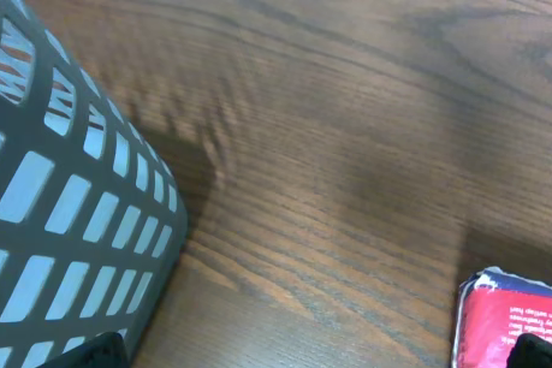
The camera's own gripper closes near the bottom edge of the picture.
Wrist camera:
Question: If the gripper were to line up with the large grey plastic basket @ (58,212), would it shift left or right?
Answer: left

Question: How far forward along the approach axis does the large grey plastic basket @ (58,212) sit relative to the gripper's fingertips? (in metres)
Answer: 0.065

